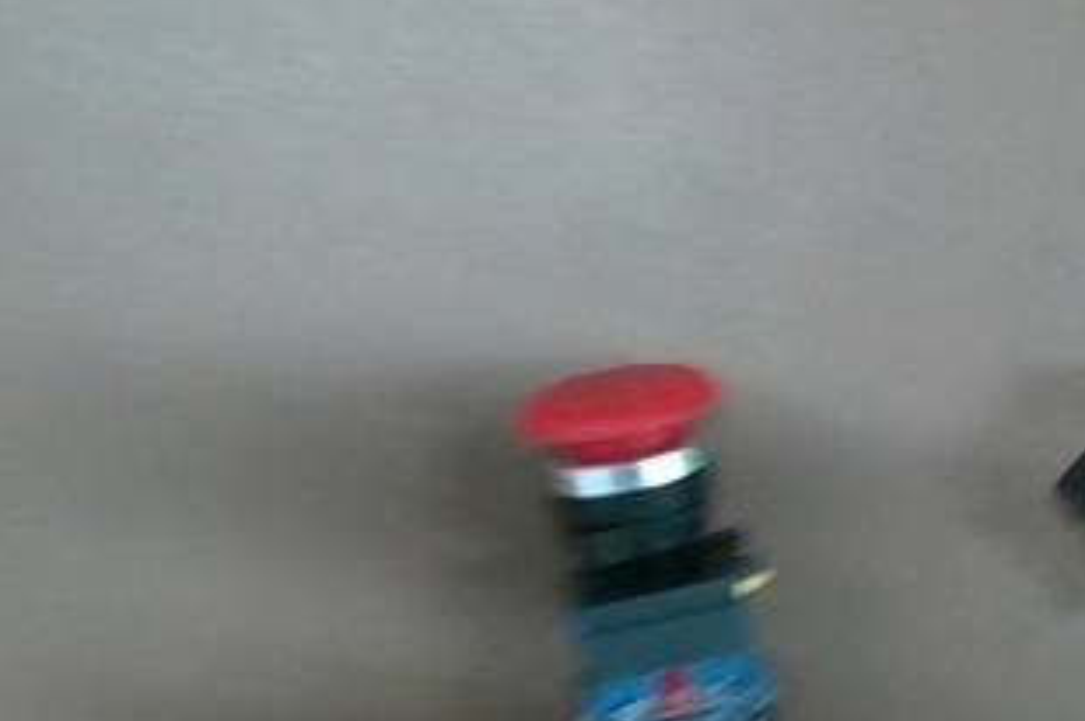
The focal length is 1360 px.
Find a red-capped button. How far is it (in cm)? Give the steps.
Pixel: (621, 414)
Edges: (521, 434), (720, 394)
Apparent size = √((720 - 521)² + (434 - 394)²) = 203 px
Actual size ≈ 3.8 cm
Depth = focal length · actual size / apparent size = 1360 · 3.8 / 203 = 25.5 cm
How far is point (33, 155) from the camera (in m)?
0.264
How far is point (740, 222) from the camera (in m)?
0.279
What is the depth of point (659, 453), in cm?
25.5
